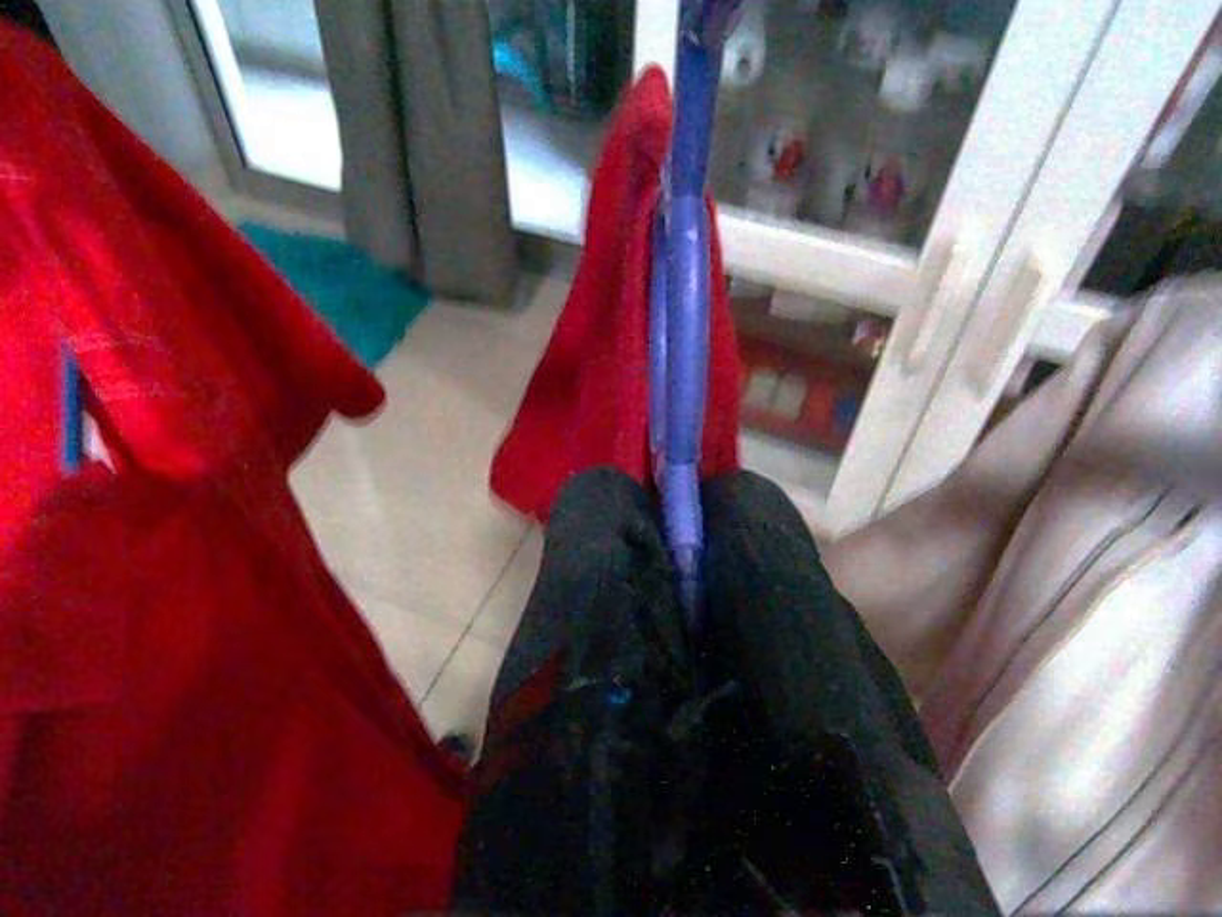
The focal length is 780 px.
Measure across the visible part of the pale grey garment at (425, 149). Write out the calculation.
True span ≈ 23.6 cm
Edges: (344, 160), (501, 140)
Span in pixels = √((501 − 344)² + (160 − 140)²) = 158 px
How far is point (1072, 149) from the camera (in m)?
0.572
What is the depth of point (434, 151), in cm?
108.3
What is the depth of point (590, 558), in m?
0.071
